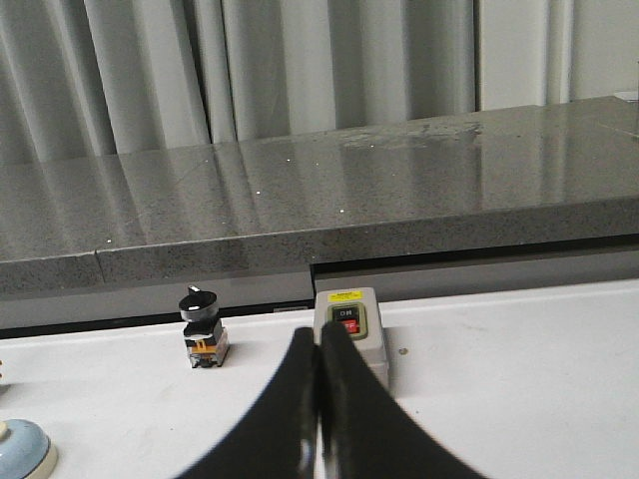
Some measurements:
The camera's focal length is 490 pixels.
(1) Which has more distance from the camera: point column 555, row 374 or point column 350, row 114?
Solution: Point column 350, row 114.
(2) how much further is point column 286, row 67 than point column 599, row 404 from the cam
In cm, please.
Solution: ~74 centimeters.
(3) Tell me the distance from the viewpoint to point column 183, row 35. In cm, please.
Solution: ~106 centimeters.
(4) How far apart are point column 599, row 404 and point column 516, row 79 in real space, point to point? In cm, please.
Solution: ~85 centimeters.
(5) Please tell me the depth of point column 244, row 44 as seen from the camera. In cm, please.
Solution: ~105 centimeters.
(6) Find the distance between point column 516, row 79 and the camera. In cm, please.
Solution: ~105 centimeters.
